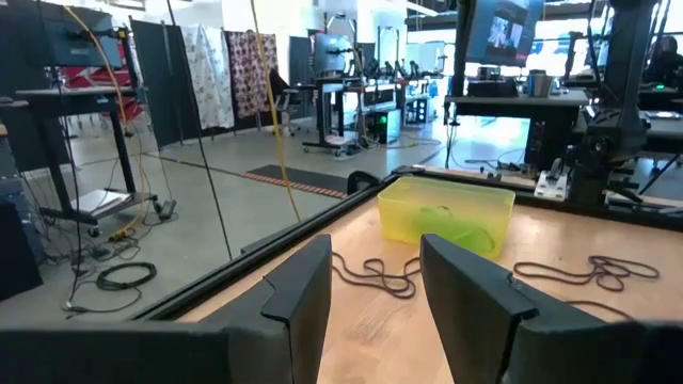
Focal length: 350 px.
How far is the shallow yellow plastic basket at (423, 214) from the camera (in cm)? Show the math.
Actual size ≈ 17.4 cm
Opposite edges: (379, 201), (507, 226)
Size in pixels = √((507 - 379)² + (226 - 201)²) = 130 px
Distance from the camera = focal length × actual size / size in pixels = 350 × 17.4 / 130 = 46.8 cm
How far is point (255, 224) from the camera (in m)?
2.550
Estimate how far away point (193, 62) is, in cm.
476.0
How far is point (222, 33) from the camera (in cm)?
493.6
